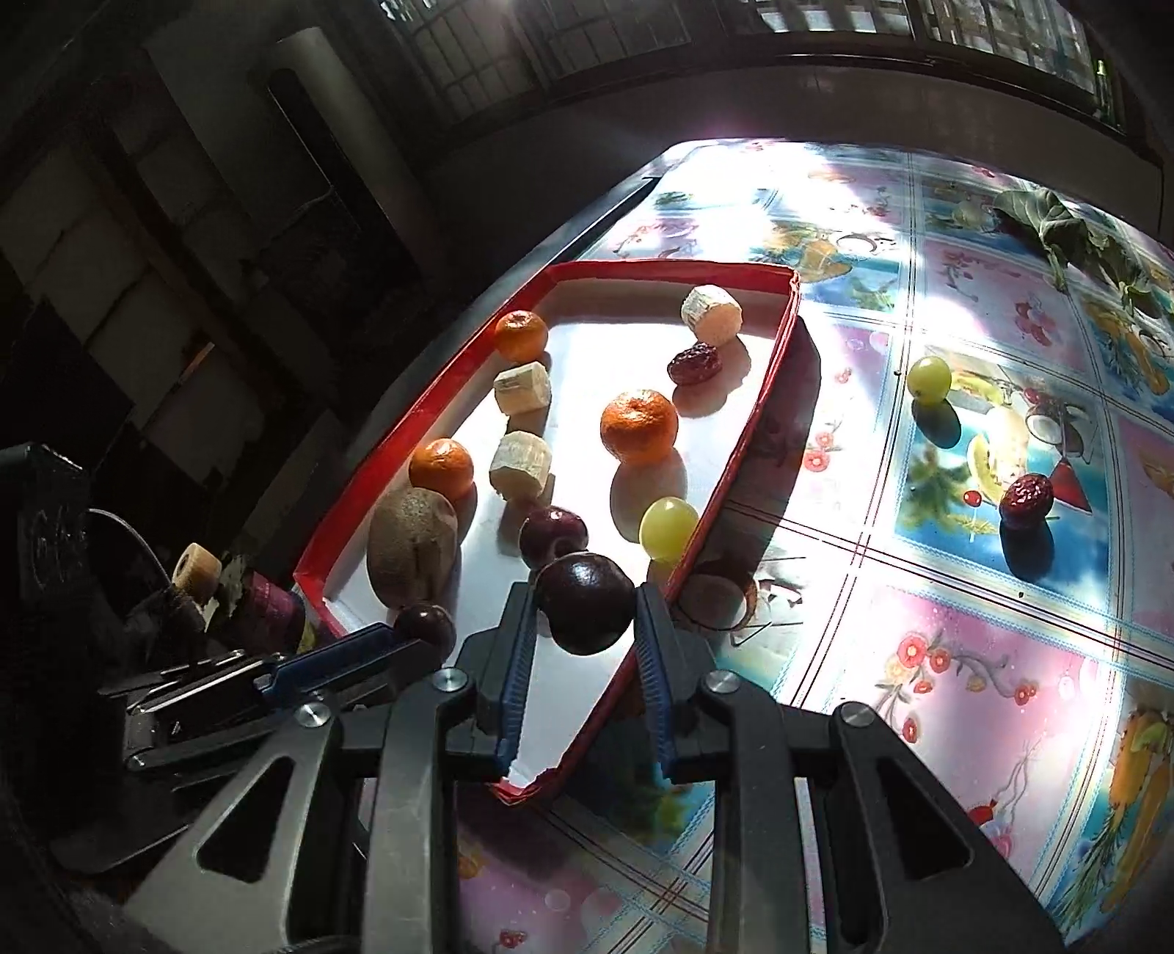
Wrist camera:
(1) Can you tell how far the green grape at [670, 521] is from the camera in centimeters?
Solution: 16.9 centimeters
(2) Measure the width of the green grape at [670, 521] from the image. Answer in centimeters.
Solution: 2.0 centimeters
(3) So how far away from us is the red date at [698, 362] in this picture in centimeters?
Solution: 22.1 centimeters
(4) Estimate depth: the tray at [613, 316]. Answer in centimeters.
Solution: 30.2 centimeters
